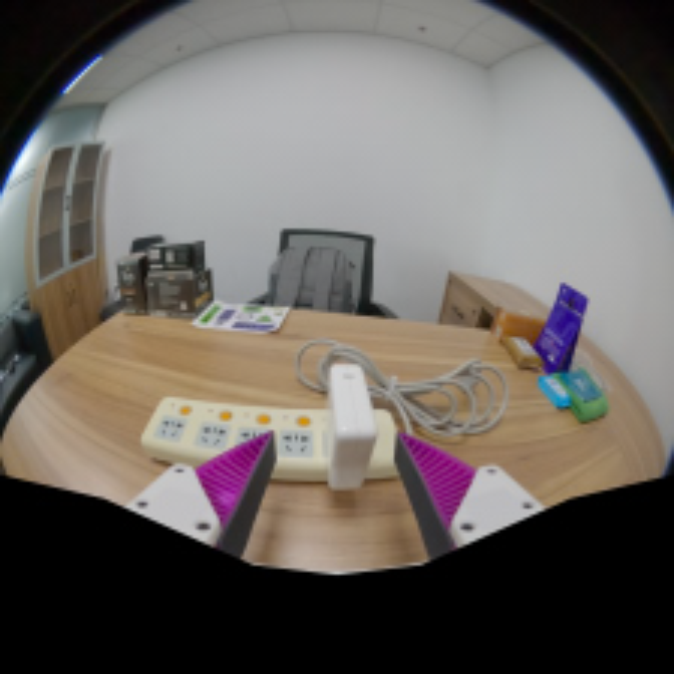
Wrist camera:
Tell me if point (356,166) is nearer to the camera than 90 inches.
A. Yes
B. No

A

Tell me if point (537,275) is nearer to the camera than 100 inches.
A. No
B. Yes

B

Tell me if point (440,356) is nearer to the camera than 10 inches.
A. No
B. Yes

A

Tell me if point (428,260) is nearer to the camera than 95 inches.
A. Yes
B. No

A

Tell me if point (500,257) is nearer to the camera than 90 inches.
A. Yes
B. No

A

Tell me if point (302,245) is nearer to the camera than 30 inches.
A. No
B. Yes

A

